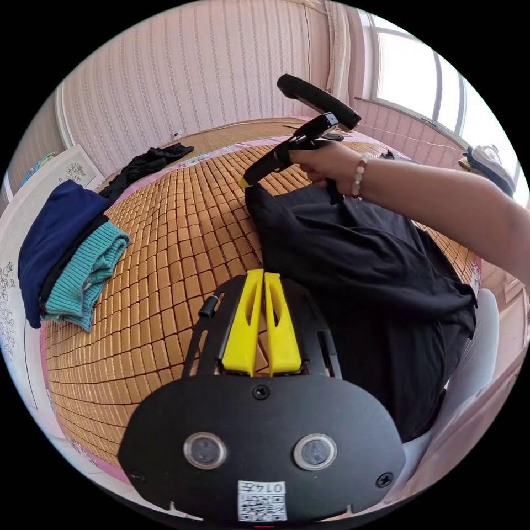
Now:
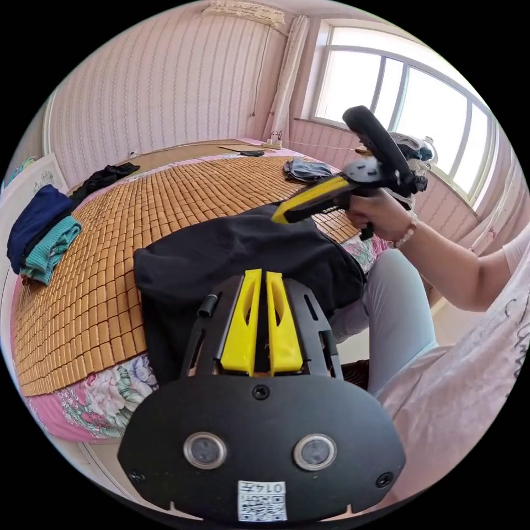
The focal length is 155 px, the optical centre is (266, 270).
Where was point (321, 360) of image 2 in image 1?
on the gripper
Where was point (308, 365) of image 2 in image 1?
on the gripper
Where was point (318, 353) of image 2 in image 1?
on the gripper
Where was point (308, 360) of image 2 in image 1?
on the gripper
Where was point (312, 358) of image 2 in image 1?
on the gripper
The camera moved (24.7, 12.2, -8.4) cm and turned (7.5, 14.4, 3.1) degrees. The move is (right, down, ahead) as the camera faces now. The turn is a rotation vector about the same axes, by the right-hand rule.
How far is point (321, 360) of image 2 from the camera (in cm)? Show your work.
In image 1: it moves with the camera, so can't triangulate
Depth: about 6.0 cm
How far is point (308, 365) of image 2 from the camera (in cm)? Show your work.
In image 1: it moves with the camera, so can't triangulate
Depth: about 5.9 cm
